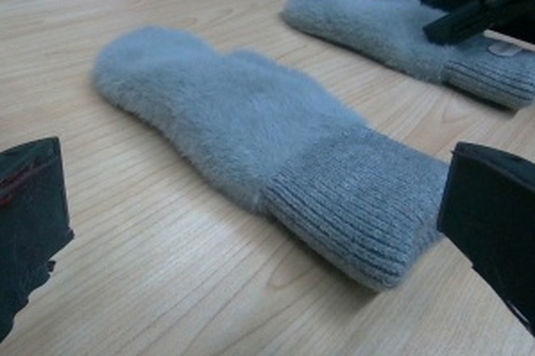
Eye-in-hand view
width check, the knitted cuff at (355, 194) vs 1 inch: is it wider
Yes or no? yes
Give the 3D distance separating the grey mitten at (281, 147) and the knitted cuff at (355, 194). 1.6 inches
